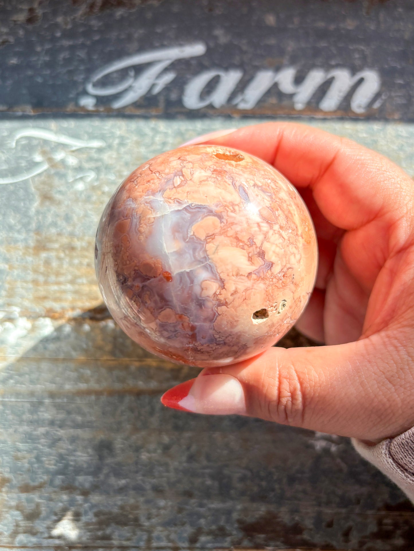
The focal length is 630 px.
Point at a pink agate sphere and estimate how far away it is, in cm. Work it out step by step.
Pixel: (206, 256)
Opposite edges: (100, 223), (312, 287)
Apparent size = √((312 − 100)² + (287 − 223)²) = 221 px
True size ≈ 6.4 cm
Depth = focal length × true size ÷ apparent size = 630 × 6.4 ÷ 221 = 18.2 cm
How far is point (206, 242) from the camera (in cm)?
17.6
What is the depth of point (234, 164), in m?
0.188
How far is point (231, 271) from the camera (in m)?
0.177
